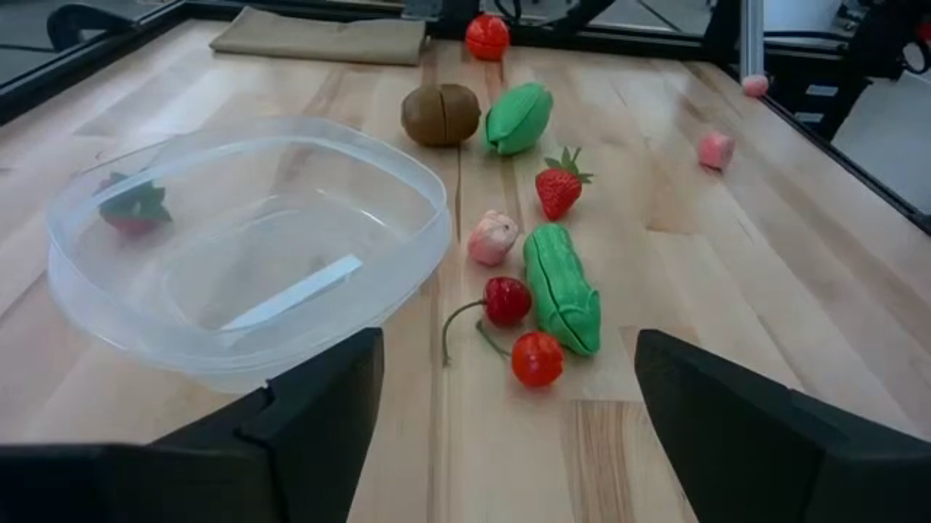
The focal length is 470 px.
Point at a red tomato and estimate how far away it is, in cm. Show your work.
Location: (534, 355)
Edge pixels: (537, 331), (537, 387)
Apparent span = 387 − 331 = 56 px
True span ≈ 2.4 cm
Depth = focal length × true span / apparent span = 470 × 2.4 / 56 = 20.1 cm
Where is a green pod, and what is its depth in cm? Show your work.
Location: (568, 304)
Edge pixels: (534, 298), (588, 284)
Apparent span = √((588 − 534)² + (298 − 284)²) = 56 px
True span ≈ 2.7 cm
Depth = focal length × true span / apparent span = 470 × 2.7 / 56 = 22.7 cm
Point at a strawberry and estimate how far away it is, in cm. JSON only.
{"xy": [560, 180], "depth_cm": 30.6}
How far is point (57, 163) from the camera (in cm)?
32.5
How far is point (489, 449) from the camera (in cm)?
18.8
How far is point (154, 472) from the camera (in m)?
0.04
